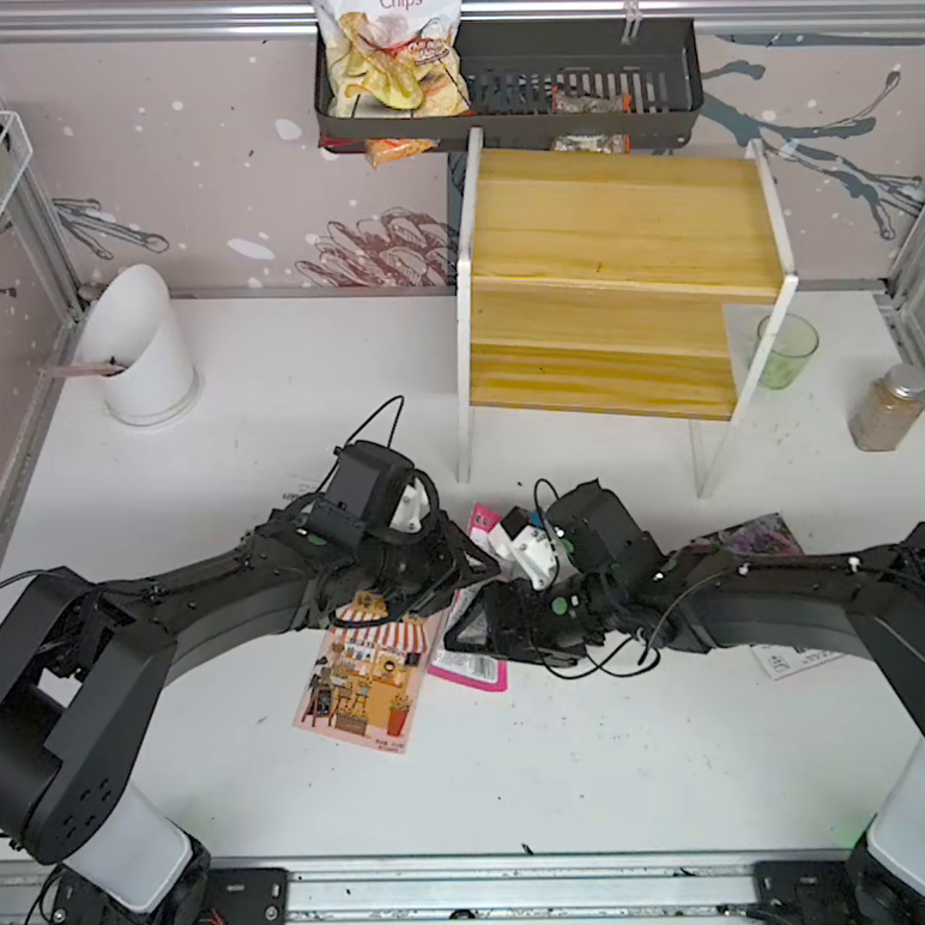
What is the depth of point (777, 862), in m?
0.766
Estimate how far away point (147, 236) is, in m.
1.225
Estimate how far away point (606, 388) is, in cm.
92.3
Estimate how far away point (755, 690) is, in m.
0.875
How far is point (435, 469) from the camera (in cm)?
103.4
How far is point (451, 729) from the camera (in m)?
0.851
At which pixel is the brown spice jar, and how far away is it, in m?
(889, 409), 0.999 m
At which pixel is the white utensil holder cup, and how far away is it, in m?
(128, 318), 1.060 m
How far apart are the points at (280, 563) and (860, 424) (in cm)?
75.6
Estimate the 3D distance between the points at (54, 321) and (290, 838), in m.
0.797
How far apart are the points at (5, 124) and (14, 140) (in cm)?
3.2
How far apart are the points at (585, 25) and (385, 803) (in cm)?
82.5
